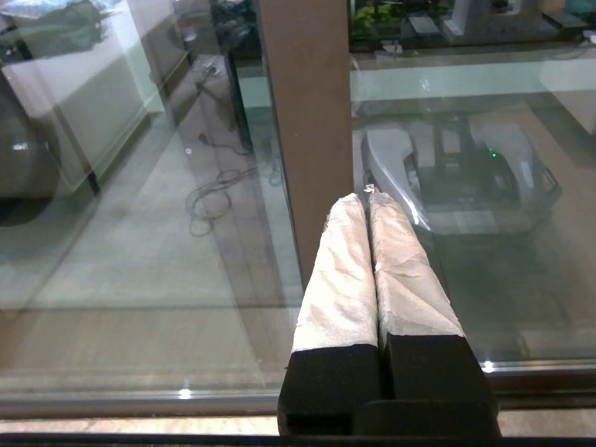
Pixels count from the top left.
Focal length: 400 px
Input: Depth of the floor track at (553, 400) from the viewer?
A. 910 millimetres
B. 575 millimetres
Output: A
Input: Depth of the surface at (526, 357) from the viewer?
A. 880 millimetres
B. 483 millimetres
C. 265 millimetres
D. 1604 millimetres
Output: A
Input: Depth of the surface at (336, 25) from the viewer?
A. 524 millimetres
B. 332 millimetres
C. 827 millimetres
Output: B
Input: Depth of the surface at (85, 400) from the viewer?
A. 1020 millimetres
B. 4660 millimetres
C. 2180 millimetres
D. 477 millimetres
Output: A
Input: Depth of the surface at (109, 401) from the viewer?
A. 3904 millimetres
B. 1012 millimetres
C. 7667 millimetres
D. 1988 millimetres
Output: B
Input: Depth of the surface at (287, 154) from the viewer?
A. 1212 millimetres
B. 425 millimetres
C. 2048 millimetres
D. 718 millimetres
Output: B
